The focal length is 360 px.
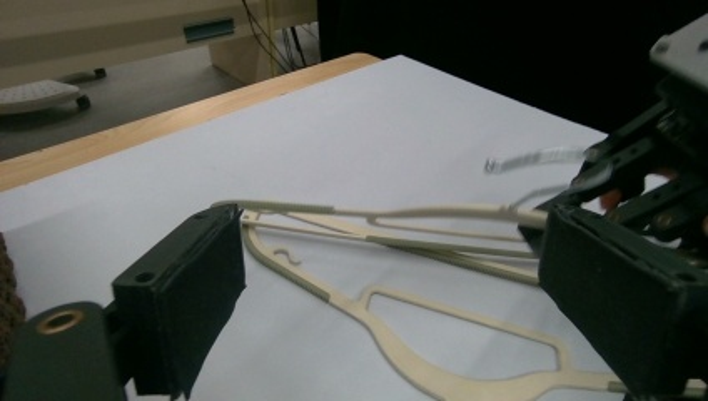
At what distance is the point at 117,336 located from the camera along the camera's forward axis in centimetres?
6.0

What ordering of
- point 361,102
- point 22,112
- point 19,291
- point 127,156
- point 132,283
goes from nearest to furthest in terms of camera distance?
point 132,283, point 19,291, point 127,156, point 361,102, point 22,112

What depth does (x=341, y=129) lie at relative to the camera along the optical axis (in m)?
0.47

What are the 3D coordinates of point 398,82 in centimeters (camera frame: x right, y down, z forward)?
(7.2, -19.4, 59.6)

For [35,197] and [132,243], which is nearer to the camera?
[132,243]

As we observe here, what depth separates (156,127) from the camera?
484 mm

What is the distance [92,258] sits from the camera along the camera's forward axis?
0.977ft

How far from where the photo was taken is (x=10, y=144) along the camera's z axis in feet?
4.50

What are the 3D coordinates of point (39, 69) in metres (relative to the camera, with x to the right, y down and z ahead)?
(-0.976, -0.407, 1.114)

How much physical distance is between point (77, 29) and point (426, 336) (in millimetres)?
1419

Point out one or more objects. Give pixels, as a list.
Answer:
- hangers (393, 243)

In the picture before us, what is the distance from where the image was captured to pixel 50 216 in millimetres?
329

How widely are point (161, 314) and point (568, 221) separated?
0.09 metres

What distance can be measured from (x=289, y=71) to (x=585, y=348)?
181.3 cm

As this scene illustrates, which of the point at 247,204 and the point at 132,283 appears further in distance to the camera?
the point at 247,204

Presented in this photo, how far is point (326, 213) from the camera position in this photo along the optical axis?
35.4 centimetres

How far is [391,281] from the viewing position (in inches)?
11.82

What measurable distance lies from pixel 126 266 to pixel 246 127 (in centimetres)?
23.0
